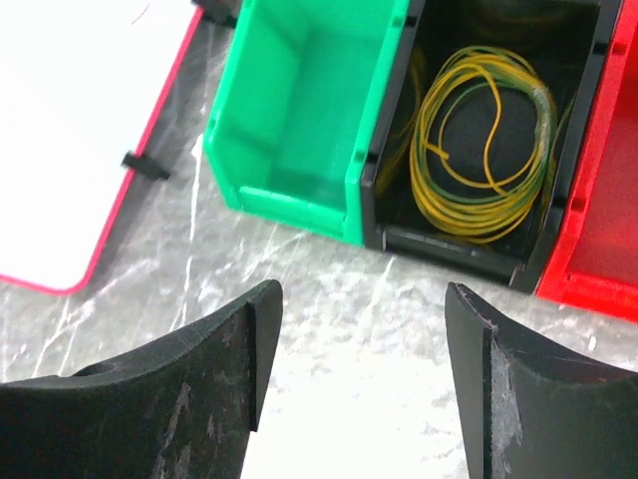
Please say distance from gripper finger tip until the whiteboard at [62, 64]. 36.0cm
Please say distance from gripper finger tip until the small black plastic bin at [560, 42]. 24.1cm
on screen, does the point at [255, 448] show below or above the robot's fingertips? below
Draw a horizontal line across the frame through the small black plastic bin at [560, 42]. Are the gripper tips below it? yes
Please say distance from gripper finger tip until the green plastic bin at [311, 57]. 28.8cm
